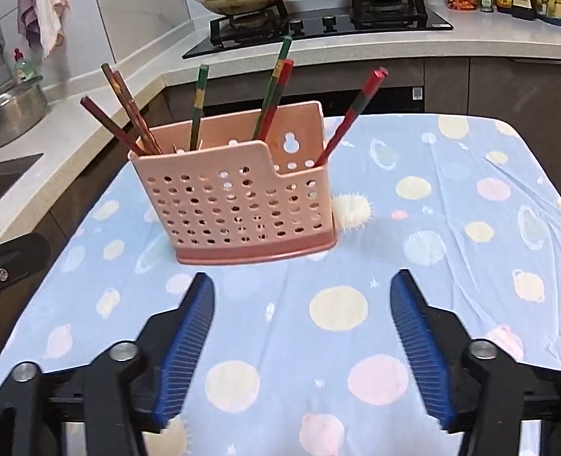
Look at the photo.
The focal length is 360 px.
### Which object lies further away from the lens, the spot at pixel (314, 364) or the spot at pixel (211, 79)?
(a) the spot at pixel (211, 79)
(b) the spot at pixel (314, 364)
(a) the spot at pixel (211, 79)

### If you measured from the camera, would the spot at pixel (166, 61) or the spot at pixel (197, 150) be closer?
(a) the spot at pixel (166, 61)
(b) the spot at pixel (197, 150)
(b) the spot at pixel (197, 150)

### Pick the nearer of the spot at pixel (368, 111) and the spot at pixel (371, 442).
(a) the spot at pixel (371, 442)
(b) the spot at pixel (368, 111)
(a) the spot at pixel (371, 442)

### Taking depth into account, what's the distance between the spot at pixel (314, 364) and the spot at pixel (211, 79)?
(a) 31 inches
(b) 8 inches
(c) 13 inches
(d) 20 inches
(a) 31 inches

### Guess how far the spot at pixel (409, 89) is from the lens.
(a) 15 inches
(b) 22 inches
(c) 47 inches
(d) 32 inches
(d) 32 inches

### What's the length of the vector from the spot at pixel (409, 89) to the spot at pixel (166, 61)?
(a) 14 inches
(b) 28 inches
(c) 57 inches
(b) 28 inches

